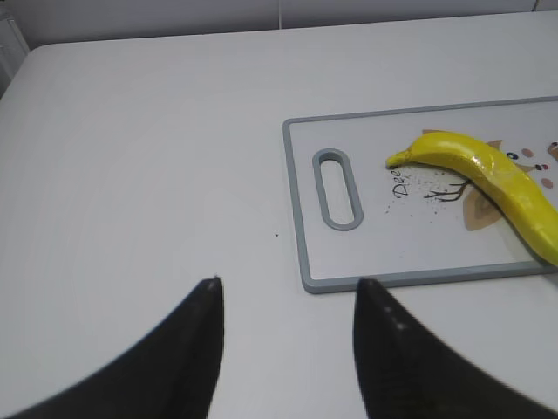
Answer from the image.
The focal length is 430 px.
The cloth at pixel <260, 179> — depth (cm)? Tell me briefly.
This photo doesn't show any cloth.
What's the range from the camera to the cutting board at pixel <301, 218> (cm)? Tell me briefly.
Around 42.0 cm.
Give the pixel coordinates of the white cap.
I can't see the white cap here.
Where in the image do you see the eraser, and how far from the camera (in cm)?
No eraser in view, so I can't say.
